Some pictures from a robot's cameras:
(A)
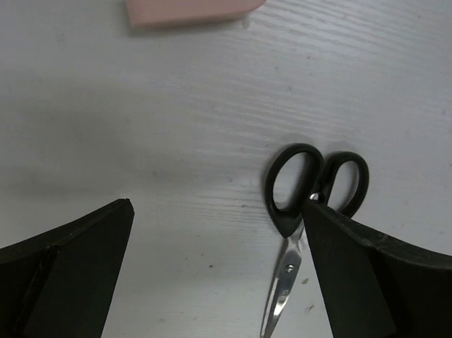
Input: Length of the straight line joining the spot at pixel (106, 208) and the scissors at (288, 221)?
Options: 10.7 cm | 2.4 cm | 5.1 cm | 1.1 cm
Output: 10.7 cm
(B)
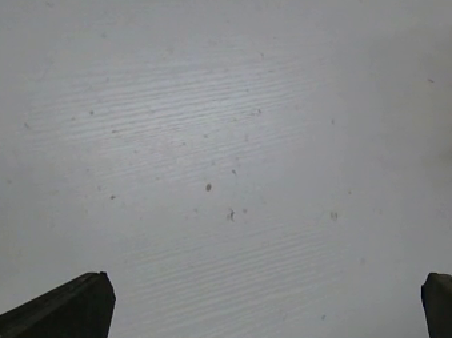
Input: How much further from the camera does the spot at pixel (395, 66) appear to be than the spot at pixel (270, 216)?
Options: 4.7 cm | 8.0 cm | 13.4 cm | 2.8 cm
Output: 8.0 cm
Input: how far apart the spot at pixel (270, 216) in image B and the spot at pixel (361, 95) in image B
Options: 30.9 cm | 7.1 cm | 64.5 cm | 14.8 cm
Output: 14.8 cm
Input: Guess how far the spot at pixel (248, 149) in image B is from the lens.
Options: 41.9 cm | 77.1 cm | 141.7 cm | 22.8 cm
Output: 41.9 cm
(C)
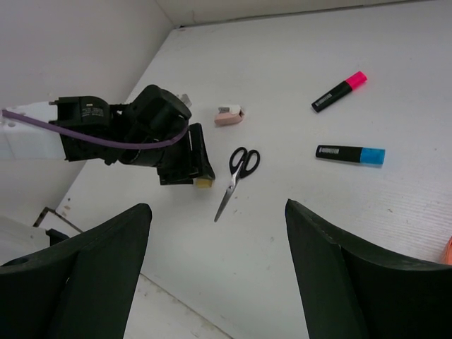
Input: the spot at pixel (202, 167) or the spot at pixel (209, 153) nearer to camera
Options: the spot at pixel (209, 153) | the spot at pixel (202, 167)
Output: the spot at pixel (202, 167)
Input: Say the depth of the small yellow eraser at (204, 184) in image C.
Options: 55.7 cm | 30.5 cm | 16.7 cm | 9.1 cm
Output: 55.7 cm
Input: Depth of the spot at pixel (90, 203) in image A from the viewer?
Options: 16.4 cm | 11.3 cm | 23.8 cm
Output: 16.4 cm
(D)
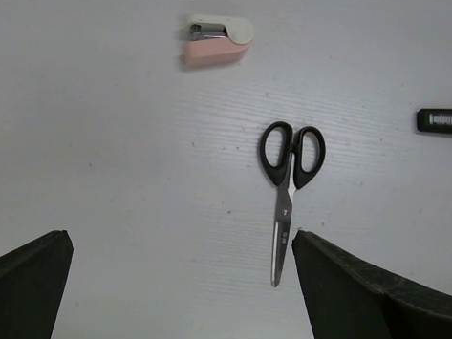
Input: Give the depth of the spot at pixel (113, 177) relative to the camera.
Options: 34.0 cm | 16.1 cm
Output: 34.0 cm
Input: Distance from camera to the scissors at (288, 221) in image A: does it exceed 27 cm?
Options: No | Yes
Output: No
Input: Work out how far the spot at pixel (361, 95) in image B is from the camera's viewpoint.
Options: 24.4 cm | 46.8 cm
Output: 46.8 cm
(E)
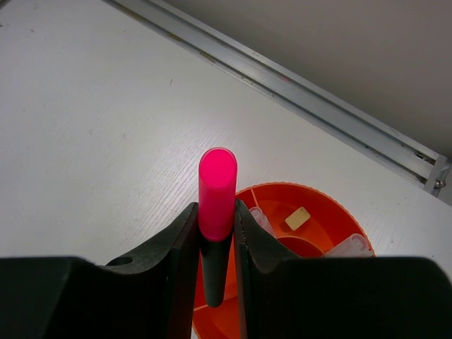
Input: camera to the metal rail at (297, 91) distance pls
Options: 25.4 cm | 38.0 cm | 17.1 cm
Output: 38.0 cm
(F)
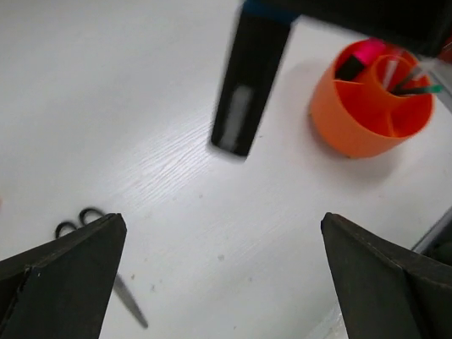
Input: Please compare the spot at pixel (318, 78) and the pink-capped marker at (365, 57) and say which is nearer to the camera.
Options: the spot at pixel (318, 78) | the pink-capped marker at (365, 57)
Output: the pink-capped marker at (365, 57)
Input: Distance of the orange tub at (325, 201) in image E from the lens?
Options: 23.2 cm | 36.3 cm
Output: 23.2 cm
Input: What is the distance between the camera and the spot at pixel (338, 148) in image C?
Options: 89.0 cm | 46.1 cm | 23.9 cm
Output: 46.1 cm
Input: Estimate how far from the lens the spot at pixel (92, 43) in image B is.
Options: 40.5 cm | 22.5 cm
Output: 40.5 cm
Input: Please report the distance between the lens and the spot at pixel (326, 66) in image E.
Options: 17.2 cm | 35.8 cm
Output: 35.8 cm
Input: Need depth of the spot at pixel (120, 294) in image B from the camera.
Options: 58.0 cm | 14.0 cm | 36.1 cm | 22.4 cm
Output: 36.1 cm
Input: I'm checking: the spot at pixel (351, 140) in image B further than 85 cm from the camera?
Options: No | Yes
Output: No
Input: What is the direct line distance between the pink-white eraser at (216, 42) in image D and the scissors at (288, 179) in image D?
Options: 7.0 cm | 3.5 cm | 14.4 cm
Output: 14.4 cm
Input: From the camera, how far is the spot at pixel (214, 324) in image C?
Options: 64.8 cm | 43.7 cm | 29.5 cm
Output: 43.7 cm
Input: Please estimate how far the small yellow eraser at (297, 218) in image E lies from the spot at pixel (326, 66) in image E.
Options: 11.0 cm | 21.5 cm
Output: 21.5 cm
